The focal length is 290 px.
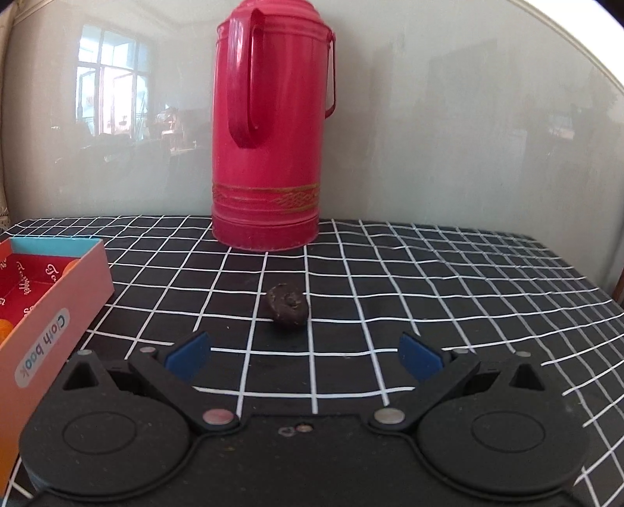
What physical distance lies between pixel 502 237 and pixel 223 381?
1.735 ft

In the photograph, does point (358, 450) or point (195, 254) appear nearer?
point (358, 450)

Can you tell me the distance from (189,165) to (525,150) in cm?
63.3

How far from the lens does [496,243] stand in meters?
0.426

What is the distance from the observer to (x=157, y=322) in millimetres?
214

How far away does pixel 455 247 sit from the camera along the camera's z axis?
0.396m

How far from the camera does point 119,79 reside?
34.6cm

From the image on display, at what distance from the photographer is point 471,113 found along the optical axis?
0.399 m

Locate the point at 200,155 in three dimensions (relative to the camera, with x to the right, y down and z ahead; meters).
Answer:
(-0.166, -0.174, 0.421)

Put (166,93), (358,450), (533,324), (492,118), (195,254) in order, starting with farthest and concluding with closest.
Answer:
(492,118) > (166,93) > (195,254) > (533,324) > (358,450)

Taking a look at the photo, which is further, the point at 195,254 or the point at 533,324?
the point at 195,254

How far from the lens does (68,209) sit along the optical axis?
0.434 m

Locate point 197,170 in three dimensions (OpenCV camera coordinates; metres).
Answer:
(-0.173, -0.152, 0.431)

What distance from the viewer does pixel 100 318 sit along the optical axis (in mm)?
207

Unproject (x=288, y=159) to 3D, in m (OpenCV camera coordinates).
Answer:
(-0.018, -0.115, 0.306)

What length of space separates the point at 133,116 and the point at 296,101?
0.307m

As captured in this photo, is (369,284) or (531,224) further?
(531,224)

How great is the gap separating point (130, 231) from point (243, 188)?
19.8 cm

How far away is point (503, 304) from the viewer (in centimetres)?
26.5

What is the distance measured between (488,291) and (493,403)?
289 millimetres

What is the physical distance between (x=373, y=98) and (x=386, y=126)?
0.050 meters

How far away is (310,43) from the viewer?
0.248 m

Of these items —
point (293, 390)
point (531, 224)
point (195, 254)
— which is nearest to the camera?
point (293, 390)
